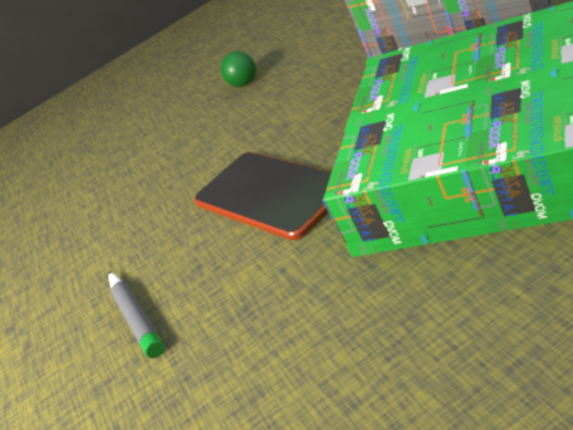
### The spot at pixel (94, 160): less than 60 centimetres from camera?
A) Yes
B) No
B)

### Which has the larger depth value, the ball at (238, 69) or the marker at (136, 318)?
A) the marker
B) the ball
B)

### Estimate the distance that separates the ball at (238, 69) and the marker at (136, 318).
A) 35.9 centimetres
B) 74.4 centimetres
A)

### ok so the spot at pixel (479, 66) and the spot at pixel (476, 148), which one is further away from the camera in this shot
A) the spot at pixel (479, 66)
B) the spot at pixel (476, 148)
A)

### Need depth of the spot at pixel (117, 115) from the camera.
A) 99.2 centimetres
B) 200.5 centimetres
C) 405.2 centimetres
A)

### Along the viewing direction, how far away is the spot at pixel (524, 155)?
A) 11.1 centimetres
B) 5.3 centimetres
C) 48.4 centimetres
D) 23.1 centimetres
C)

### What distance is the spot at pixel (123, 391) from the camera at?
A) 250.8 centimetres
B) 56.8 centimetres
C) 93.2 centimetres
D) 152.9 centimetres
B)

